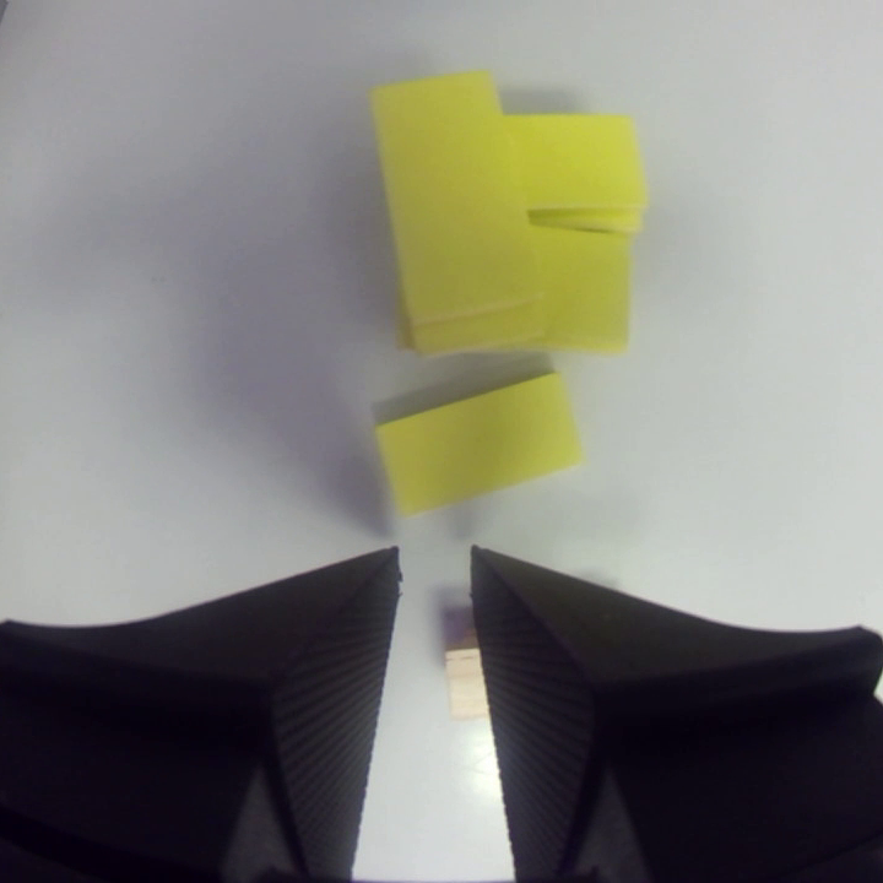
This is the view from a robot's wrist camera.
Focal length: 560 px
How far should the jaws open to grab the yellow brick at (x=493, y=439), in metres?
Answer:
0.020
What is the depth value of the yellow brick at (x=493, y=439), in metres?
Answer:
0.119
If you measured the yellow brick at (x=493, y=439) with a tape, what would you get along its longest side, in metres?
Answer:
0.041
